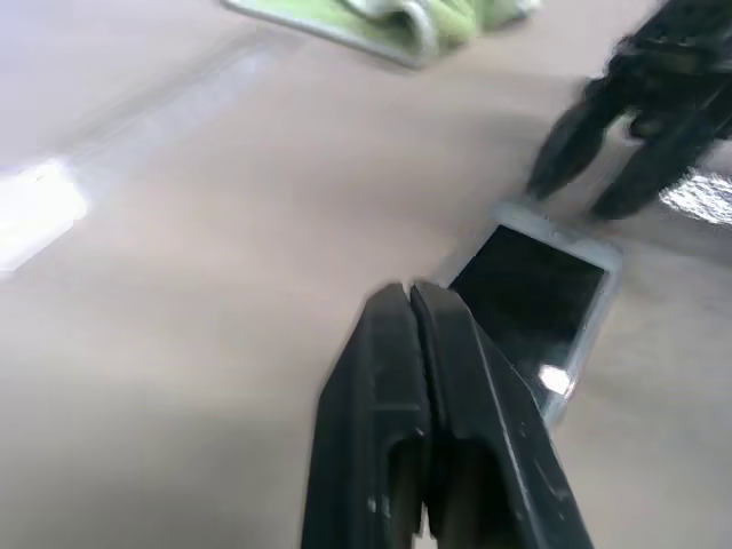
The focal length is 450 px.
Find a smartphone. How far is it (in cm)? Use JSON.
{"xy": [538, 283], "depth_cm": 17.5}
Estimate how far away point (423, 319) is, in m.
0.074
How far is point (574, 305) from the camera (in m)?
0.169
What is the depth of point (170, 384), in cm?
14.0
